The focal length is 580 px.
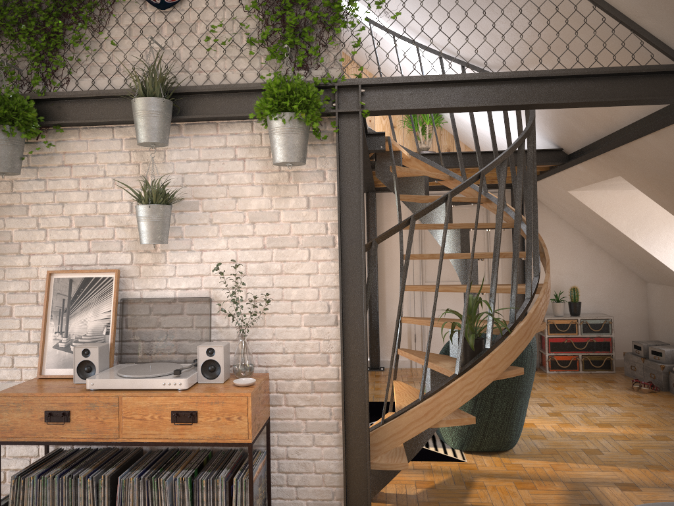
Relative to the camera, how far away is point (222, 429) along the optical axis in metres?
2.73

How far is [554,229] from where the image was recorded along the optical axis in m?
7.69

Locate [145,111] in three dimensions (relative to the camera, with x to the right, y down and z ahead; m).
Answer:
(-0.98, -0.60, 3.00)

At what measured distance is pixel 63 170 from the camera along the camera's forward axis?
3313 mm

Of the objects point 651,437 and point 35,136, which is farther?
point 651,437

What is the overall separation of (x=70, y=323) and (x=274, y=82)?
1.72m

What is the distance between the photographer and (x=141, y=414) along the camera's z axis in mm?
2765

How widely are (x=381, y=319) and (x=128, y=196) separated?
509cm

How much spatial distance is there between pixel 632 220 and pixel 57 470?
5.95 meters

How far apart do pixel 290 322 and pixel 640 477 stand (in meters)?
2.77

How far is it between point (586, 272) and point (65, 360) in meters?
6.52

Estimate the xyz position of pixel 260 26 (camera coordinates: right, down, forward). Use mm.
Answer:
(-426, -1119, 3243)

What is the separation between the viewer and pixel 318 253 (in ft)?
10.4

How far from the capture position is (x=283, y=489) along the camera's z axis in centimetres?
316

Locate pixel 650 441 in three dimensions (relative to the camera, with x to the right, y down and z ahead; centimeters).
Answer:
(255, 173, 475)

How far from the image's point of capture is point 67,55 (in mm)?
3332

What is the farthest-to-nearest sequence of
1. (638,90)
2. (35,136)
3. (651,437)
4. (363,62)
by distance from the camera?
(363,62) → (651,437) → (35,136) → (638,90)

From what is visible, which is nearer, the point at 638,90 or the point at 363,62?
the point at 638,90

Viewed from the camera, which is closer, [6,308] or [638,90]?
[638,90]

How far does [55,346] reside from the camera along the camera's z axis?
3176 millimetres

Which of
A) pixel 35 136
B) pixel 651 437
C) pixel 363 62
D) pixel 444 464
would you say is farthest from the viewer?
pixel 363 62

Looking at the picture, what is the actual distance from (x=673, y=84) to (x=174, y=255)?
2799 millimetres

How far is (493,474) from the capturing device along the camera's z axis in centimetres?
413
